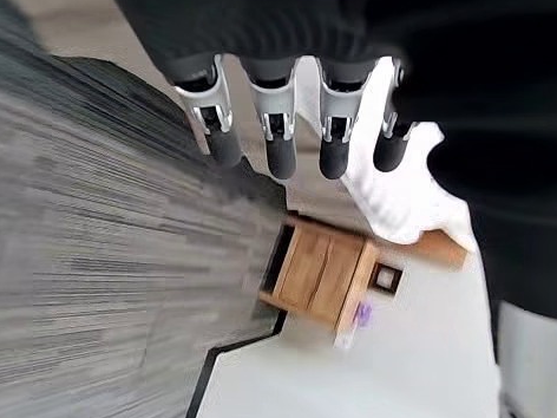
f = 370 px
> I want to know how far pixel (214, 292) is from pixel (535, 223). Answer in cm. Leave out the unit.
134.6
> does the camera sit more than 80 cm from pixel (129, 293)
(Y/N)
Y
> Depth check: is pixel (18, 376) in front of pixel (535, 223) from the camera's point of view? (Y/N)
N
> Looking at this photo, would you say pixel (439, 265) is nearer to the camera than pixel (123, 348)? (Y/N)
N
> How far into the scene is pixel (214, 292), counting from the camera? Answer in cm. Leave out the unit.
134.9
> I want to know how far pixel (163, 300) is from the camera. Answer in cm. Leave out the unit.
114.2
